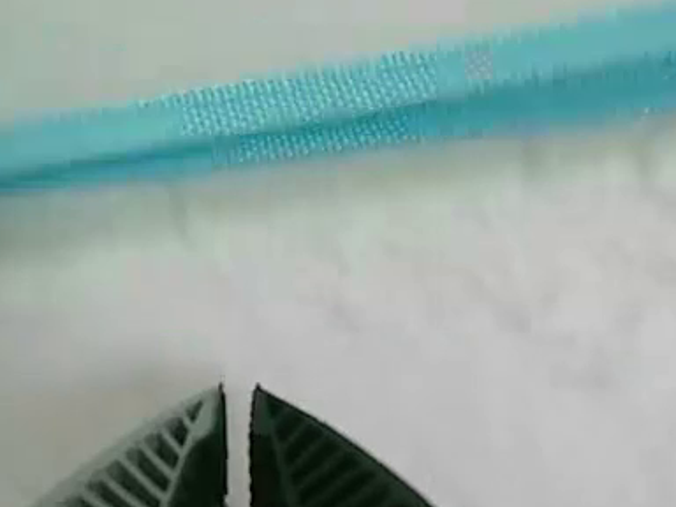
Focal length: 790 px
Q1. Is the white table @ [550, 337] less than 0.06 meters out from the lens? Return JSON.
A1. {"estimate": false}

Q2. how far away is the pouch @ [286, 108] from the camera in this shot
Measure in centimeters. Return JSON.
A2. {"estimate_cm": 16.2}

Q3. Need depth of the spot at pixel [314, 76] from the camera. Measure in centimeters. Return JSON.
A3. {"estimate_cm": 16.3}

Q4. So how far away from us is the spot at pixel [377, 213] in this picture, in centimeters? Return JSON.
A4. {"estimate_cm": 16.0}

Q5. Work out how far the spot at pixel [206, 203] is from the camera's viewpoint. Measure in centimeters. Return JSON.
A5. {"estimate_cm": 16.4}

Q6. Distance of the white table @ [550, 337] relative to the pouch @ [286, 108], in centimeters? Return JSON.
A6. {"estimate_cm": 6.8}

